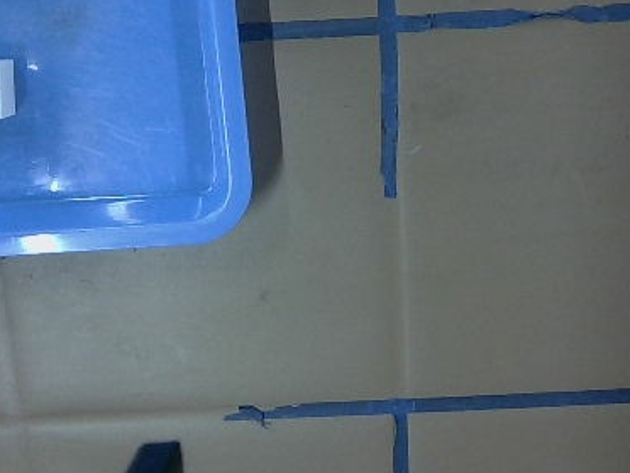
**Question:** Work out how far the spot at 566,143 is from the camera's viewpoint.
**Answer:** About 45.5 cm.

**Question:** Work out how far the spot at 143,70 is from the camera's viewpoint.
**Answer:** About 45.8 cm.

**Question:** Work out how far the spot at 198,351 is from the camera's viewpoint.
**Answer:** About 50.9 cm.

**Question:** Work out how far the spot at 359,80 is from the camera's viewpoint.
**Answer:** About 45.1 cm.

